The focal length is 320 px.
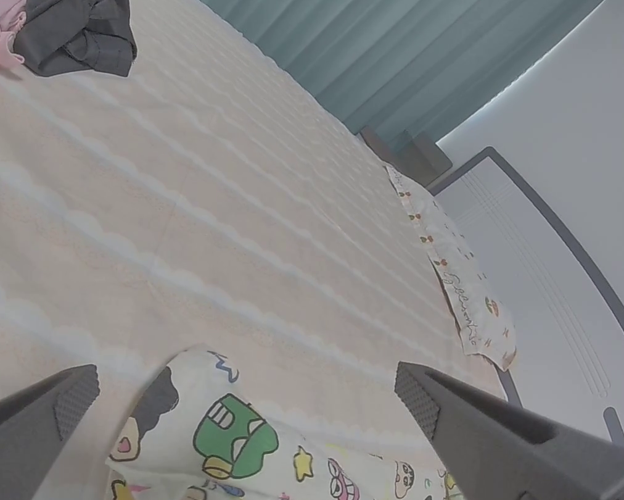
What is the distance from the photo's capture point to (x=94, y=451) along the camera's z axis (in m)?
0.121

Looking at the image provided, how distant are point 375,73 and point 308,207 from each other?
4.192 feet

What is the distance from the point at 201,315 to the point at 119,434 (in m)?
0.101

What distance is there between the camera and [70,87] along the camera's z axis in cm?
22.0

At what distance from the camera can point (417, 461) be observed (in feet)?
1.145

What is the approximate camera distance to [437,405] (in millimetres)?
81

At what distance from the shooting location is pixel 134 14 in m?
0.397

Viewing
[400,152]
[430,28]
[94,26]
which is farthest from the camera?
[400,152]

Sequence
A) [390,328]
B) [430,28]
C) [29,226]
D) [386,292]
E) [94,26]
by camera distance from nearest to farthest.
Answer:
[29,226], [94,26], [390,328], [386,292], [430,28]

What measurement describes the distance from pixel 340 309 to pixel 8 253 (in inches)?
13.13

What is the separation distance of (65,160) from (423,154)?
5.720 ft

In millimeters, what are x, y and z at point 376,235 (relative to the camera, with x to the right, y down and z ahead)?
(138, -29, 688)

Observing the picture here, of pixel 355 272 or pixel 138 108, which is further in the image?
pixel 355 272

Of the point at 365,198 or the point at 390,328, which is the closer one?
the point at 390,328

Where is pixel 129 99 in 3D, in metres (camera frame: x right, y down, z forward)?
(-0.193, -0.162, 0.281)

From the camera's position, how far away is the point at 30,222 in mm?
145

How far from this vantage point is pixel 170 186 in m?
0.267

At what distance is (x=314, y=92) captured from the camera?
145.2 cm

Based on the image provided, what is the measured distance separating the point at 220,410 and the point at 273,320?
0.124 m

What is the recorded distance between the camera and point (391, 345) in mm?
447

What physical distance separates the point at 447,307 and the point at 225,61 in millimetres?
814

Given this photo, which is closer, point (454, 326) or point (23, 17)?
point (23, 17)

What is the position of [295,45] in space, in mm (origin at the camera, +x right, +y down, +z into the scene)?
(-45, -910, 1261)
